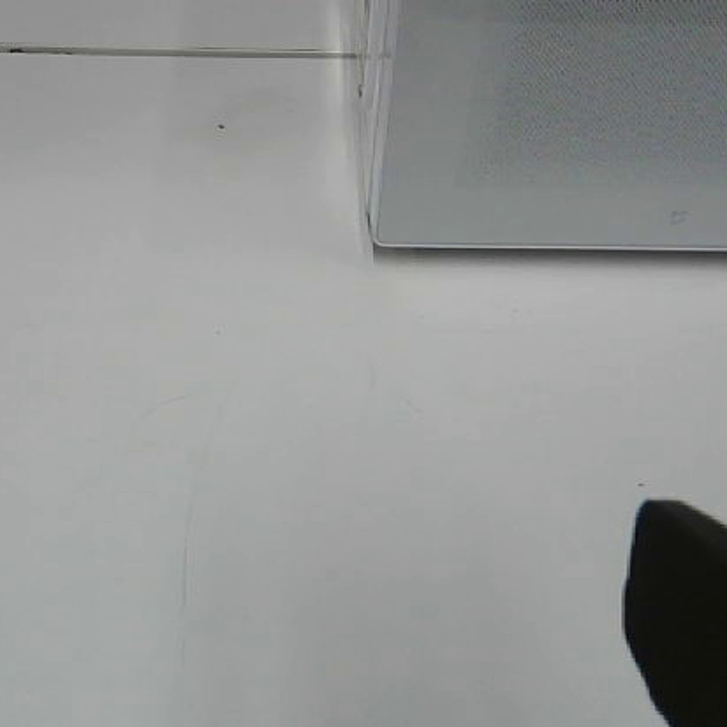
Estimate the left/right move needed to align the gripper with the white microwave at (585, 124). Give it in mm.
right 162 mm
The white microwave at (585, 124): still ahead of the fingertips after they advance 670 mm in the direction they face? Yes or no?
no
